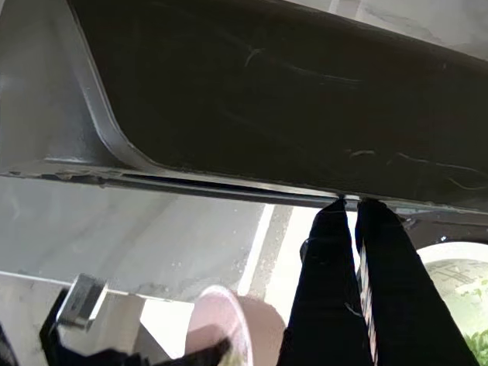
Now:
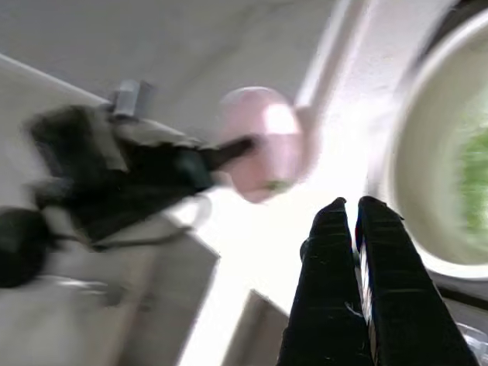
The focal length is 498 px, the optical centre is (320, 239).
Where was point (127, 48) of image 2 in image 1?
[57, 218]
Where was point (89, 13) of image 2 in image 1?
[9, 192]
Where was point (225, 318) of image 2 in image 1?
out of view
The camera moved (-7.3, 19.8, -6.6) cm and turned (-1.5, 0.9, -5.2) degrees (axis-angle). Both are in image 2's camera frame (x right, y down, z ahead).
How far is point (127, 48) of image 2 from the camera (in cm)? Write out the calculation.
In image 1: (57, 218)
Lens distortion: small
Corrected for the turn = (57, 218) rotated by (1.5, -0.9, 5.2) degrees = (50, 180)
Disparity in y = 180 - 48 = 132 px
Pixels from centre = 180 - 239 = -59 px
Depth = (focal length * move down - pixels from centre * move ahead) / disparity = (498 * 19.8 - (-59) * (-6.6)) / 132 = (9860.4 - 389.4) / 132 = 9471 / 132 = 71.8 cm
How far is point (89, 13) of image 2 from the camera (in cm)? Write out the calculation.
In image 1: (9, 192)
Lens distortion: small
Corrected for the turn = (9, 192) rotated by (1.5, -0.9, 5.2) degrees = (3, 150)
Disparity in y = 150 - 13 = 137 px
Pixels from centre = 150 - 239 = -89 px
Depth = (focal length * move down - pixels from centre * move ahead) / disparity = (498 * 19.8 - (-89) * (-6.6)) / 137 = (9860.4 - 587.4) / 137 = 9273 / 137 = 67.7 cm
